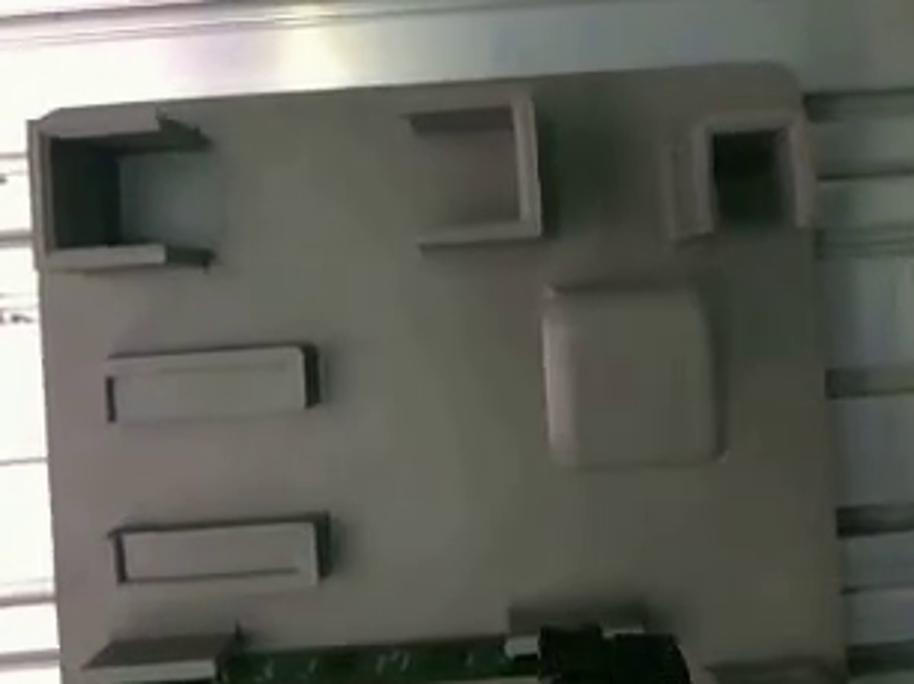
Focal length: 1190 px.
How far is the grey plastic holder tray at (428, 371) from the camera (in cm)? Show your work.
Real span ~ 21.6 cm
Edge pixels: (53, 482), (828, 431)
Span in pixels = sqrt((828 - 53)**2 + (482 - 431)**2) = 777 px
Distance = focal length * real span / span in pixels = 1190 * 21.6 / 777 = 33.1 cm
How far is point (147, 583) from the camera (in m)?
0.314
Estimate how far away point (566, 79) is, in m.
0.335
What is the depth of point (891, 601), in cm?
33.7
